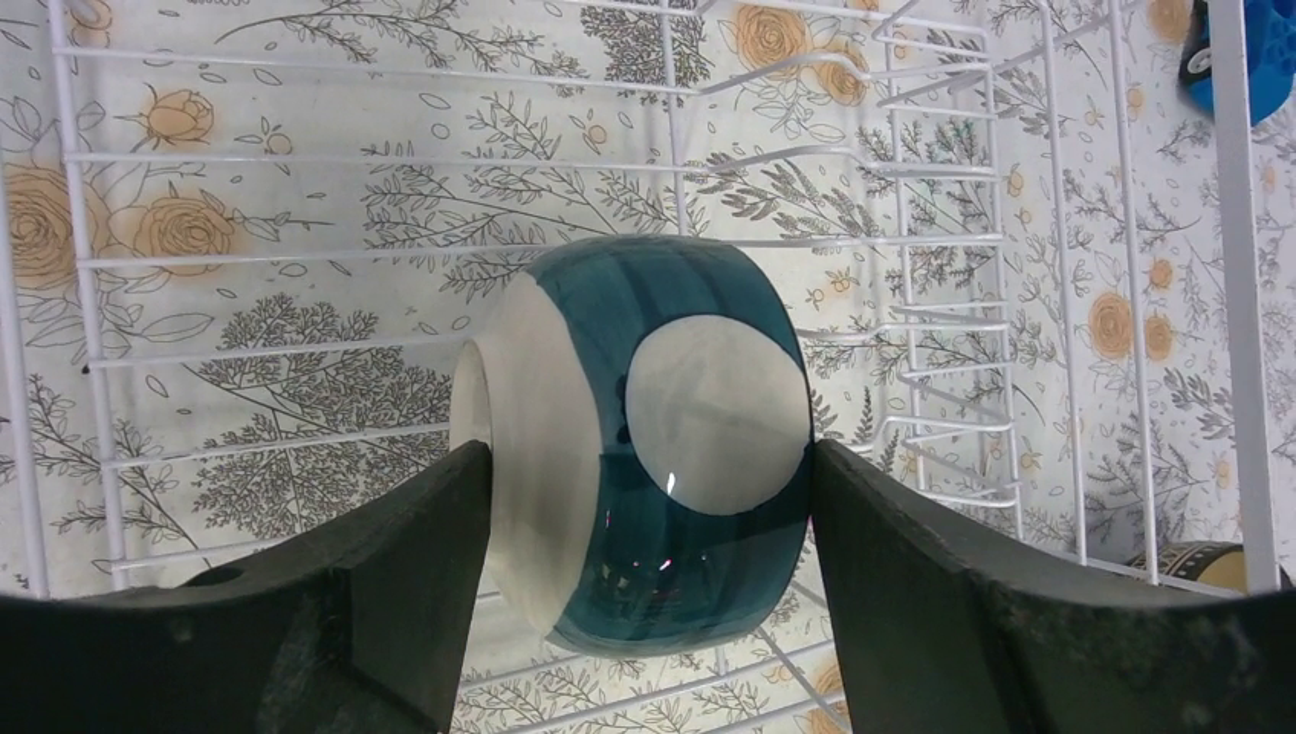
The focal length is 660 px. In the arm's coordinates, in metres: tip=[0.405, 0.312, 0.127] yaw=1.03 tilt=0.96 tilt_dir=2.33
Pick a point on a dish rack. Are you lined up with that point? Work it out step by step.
Dish rack: pixel (933, 83)
Spot straight below the gripper: (650, 455)
Offset right in the image ≈ 0.188 m
Offset up in the image ≈ 0.168 m
Image right, in the arm's axes = (cos(yaw), sin(yaw)) = (cos(1.03), sin(1.03)) = (0.515, 0.857)
Image up, in the arm's axes = (-sin(yaw), cos(yaw)) = (-0.857, 0.515)
Move = offset right * image right + offset up * image up = 0.188 * (0.515, 0.857) + 0.168 * (-0.857, 0.515) = (-0.047, 0.248) m
Goal = tip + move = (0.405, 0.312) + (-0.047, 0.248) = (0.358, 0.560) m
Length of the move = sqrt((-0.047)^2 + 0.248^2) = 0.252 m
Lined up (within 0.02 m)? 0.252 >= 0.02, so no
